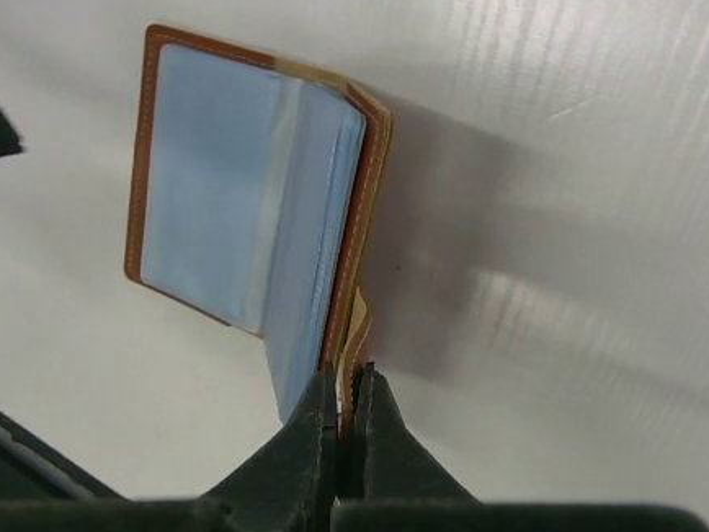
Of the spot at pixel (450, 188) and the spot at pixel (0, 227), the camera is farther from the spot at pixel (0, 227).
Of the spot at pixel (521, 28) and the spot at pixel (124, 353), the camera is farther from the spot at pixel (124, 353).
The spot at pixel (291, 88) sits 213mm from the camera.
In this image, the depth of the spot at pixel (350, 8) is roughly 208mm.
